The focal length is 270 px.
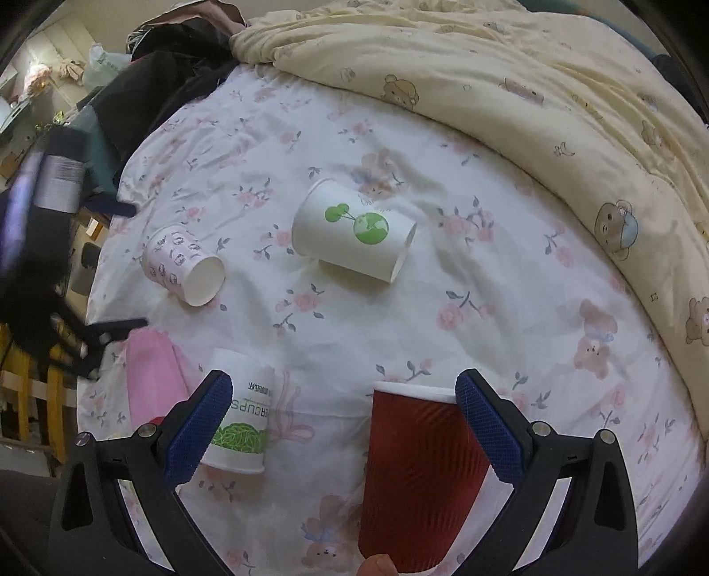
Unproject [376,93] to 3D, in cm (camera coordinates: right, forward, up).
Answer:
(4.5, 29.5, 27.3)

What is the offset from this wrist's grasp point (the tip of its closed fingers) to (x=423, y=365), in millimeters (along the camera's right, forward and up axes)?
(58, 65, -17)

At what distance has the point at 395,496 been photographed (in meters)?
0.116

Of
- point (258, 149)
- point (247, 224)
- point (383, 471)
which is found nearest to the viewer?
point (383, 471)

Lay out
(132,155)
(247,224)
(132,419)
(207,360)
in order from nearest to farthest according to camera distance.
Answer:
(132,419) < (207,360) < (247,224) < (132,155)

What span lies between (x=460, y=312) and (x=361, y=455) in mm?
133

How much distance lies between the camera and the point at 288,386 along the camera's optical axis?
0.206m

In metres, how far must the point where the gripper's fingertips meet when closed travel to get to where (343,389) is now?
0.078

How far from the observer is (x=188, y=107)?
0.446m

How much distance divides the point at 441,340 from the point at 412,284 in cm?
5.2

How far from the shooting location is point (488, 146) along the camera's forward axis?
23.4cm

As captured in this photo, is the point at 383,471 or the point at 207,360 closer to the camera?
the point at 383,471

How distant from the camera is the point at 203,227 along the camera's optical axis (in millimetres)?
295

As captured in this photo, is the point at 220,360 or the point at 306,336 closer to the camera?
the point at 220,360

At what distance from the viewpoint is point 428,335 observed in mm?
201

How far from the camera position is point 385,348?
205 millimetres

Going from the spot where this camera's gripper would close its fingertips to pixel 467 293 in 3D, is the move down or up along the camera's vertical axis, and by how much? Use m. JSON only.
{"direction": "up", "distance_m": 0.037}

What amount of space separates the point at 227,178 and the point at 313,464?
1.125ft

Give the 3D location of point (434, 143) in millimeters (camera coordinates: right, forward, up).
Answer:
(101, 257, 167)

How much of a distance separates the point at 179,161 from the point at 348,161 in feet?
0.974

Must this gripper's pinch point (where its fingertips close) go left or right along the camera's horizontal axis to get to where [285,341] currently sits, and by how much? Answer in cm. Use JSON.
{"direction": "left", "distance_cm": 4.9}

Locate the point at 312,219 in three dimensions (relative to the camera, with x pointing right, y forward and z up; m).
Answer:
(-0.023, 0.193, 0.055)

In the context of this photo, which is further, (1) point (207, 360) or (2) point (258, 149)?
(2) point (258, 149)

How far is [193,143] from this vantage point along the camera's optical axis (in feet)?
1.196

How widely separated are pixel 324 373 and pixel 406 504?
0.386 ft

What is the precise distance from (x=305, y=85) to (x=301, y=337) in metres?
0.435

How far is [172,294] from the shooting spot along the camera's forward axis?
10.51 inches
